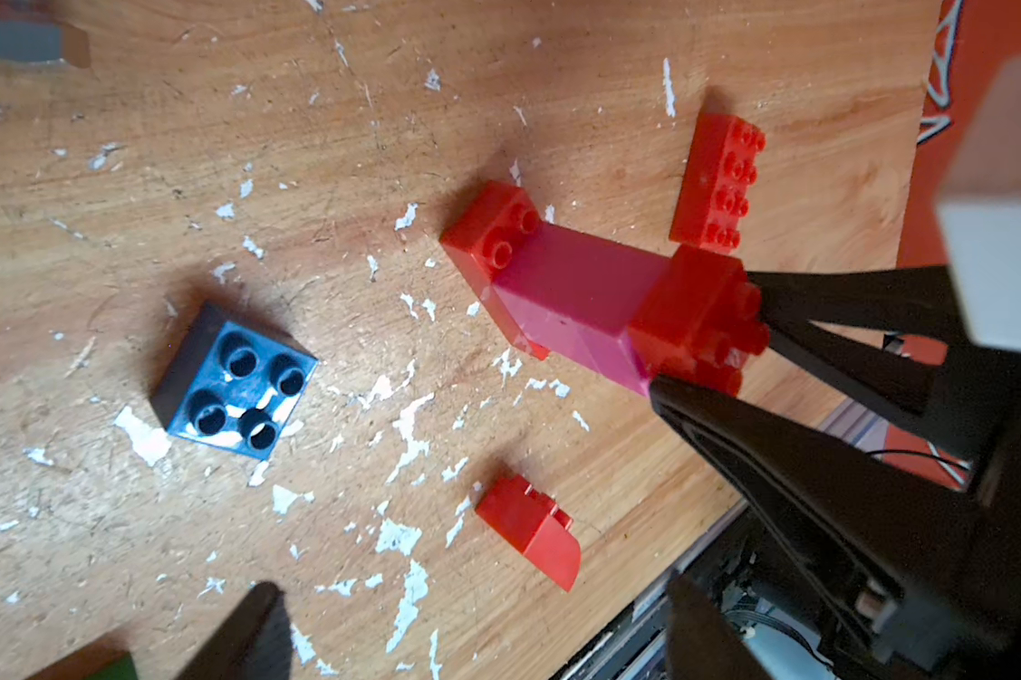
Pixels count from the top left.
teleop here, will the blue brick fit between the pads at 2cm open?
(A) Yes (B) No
B
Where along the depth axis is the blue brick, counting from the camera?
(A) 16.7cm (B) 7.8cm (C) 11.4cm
A
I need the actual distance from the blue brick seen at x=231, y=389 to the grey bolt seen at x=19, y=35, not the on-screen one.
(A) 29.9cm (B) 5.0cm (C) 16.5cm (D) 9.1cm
D
